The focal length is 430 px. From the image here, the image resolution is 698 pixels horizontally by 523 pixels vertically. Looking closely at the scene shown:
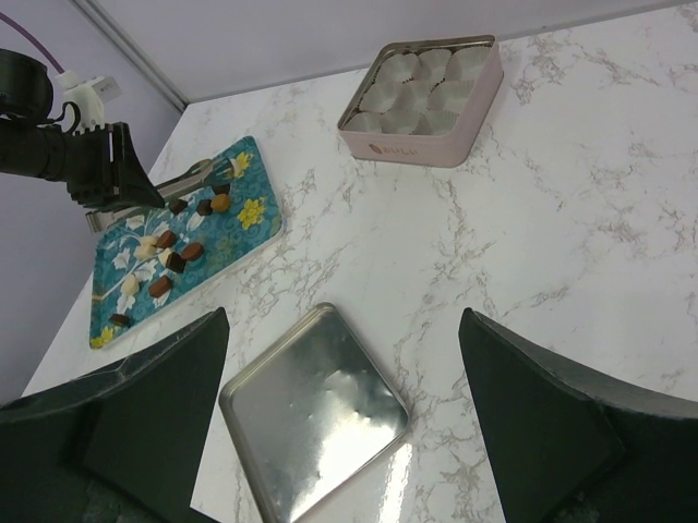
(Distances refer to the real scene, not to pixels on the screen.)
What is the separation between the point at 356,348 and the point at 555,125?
358 mm

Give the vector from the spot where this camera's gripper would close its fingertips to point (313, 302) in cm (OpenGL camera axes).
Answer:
(-4.1, -3.0, -39.2)

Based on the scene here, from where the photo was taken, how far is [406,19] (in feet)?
2.202

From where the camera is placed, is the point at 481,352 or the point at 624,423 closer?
the point at 624,423

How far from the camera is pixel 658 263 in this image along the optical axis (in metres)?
0.389

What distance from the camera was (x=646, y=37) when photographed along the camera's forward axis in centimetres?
51.8

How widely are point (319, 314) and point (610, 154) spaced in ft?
1.235

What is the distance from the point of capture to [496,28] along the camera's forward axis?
644 millimetres

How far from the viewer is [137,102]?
93.5cm

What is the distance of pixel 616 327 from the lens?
37.9 cm

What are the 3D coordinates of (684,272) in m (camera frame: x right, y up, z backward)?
(0.301, -0.009, -0.376)

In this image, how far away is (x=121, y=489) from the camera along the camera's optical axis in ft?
0.264

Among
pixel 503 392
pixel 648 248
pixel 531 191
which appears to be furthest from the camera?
pixel 531 191

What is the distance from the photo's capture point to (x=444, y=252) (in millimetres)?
494

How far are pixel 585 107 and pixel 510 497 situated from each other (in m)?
0.530

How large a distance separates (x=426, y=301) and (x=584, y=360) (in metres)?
0.162

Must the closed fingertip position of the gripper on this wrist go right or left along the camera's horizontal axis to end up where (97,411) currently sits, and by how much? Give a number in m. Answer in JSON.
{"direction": "left", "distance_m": 0.041}

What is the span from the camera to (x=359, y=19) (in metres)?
0.695

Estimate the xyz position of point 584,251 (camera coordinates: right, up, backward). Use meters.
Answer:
(0.238, 0.012, -0.424)

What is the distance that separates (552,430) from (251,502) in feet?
1.478

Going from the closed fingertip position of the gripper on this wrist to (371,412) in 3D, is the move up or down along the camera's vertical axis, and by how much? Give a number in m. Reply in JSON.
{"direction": "down", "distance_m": 0.133}

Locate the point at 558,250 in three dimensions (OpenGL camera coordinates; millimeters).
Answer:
(218, 13, -436)

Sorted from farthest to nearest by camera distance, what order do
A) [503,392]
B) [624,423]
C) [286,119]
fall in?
[286,119] > [503,392] > [624,423]

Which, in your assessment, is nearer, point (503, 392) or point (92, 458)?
point (92, 458)

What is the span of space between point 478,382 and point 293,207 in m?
0.542

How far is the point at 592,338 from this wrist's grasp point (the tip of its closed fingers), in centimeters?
32.8

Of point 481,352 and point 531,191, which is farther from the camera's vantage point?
point 531,191
